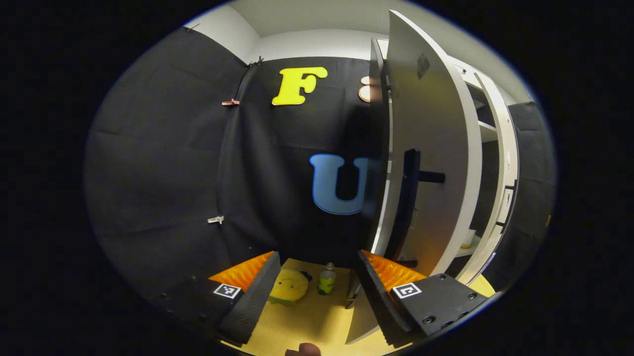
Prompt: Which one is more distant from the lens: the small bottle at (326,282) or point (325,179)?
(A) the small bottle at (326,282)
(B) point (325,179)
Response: (B) point (325,179)

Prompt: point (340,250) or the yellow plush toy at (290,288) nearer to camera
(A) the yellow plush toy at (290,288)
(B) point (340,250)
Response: (A) the yellow plush toy at (290,288)

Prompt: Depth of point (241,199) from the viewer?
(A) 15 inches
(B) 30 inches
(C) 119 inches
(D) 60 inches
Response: (B) 30 inches

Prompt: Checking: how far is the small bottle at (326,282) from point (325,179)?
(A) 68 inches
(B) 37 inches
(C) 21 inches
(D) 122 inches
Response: (C) 21 inches

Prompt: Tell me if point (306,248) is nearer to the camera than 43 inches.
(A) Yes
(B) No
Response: (A) Yes

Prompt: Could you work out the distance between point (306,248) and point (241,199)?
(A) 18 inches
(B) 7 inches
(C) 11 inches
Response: (A) 18 inches

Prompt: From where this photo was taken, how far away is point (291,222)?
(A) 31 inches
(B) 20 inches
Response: (A) 31 inches

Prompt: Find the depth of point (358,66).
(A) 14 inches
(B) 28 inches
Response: (B) 28 inches

